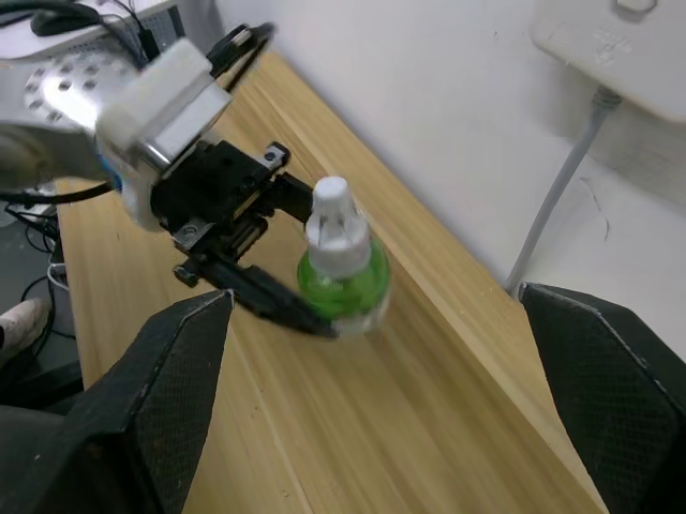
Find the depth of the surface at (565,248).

around 28.1 cm

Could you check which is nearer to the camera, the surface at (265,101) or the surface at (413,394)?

the surface at (413,394)

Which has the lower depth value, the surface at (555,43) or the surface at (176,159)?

the surface at (176,159)

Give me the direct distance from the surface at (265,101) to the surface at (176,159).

around 37.5 cm

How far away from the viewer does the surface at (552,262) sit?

around 29.9 cm

